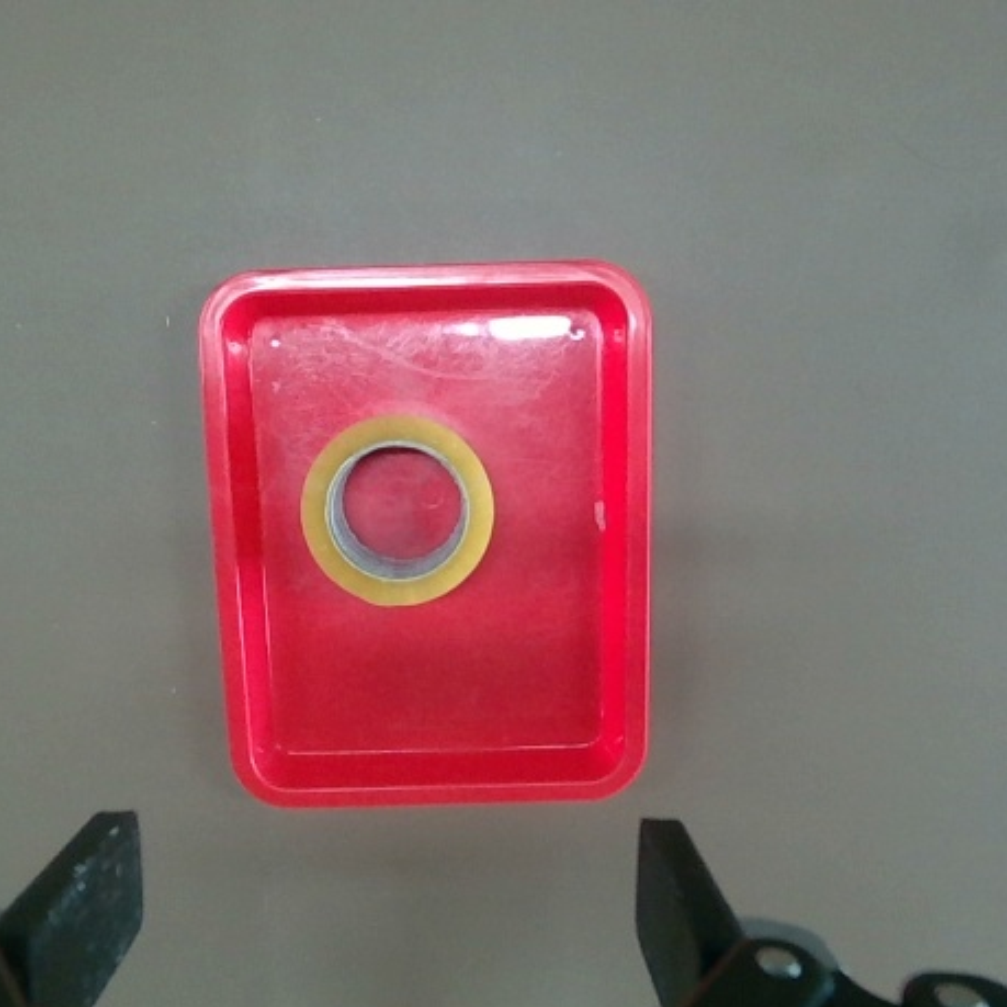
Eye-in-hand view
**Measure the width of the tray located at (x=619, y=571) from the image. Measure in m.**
~0.268 m

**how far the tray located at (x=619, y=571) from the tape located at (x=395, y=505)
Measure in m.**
~0.147 m

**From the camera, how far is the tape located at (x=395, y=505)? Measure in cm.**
~54.1 cm

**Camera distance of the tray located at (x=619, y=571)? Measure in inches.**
~21.0 in

